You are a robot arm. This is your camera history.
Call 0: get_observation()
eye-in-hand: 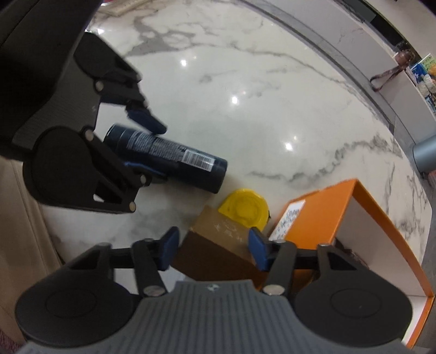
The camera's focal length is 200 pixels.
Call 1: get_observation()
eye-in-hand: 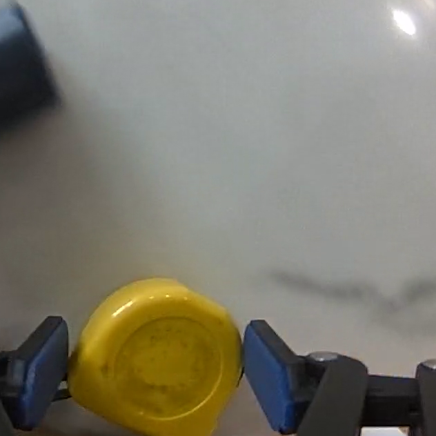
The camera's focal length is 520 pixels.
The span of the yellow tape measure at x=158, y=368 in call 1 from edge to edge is 44 millimetres.
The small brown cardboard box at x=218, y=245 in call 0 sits 120 millimetres from the camera.
